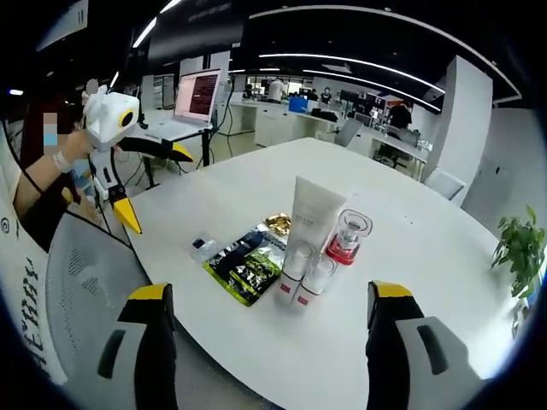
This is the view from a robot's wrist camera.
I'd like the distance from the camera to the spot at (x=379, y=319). 6.3 centimeters
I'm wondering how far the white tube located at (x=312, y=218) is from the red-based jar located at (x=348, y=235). 4.5 centimeters
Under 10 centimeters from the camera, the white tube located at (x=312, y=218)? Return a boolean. false
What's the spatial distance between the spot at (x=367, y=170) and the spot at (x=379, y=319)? 86.8 centimeters
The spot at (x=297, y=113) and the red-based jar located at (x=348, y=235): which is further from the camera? the spot at (x=297, y=113)
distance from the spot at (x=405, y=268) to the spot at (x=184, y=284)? 46.0 centimeters
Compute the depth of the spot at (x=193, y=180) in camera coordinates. 53.6 centimeters
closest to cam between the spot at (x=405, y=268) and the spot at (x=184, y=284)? the spot at (x=184, y=284)
